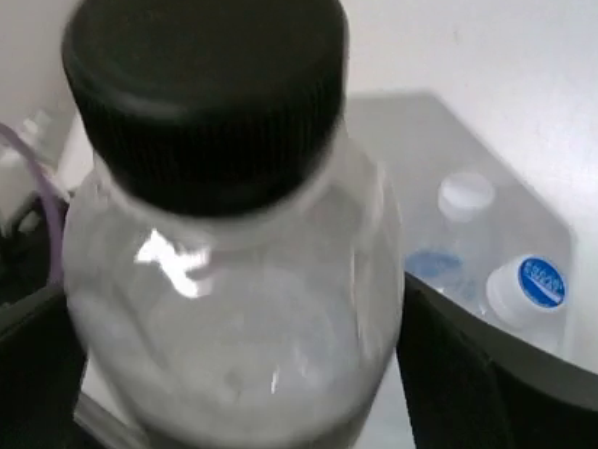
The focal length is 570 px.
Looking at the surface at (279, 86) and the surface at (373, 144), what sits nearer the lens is the surface at (279, 86).
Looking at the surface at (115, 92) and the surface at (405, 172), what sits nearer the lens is the surface at (115, 92).
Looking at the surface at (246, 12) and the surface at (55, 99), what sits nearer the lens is the surface at (246, 12).
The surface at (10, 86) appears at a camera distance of 76.4 centimeters.
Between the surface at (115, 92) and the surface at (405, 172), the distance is 27.9 centimeters.
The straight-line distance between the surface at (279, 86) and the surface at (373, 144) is 25.4 centimeters.
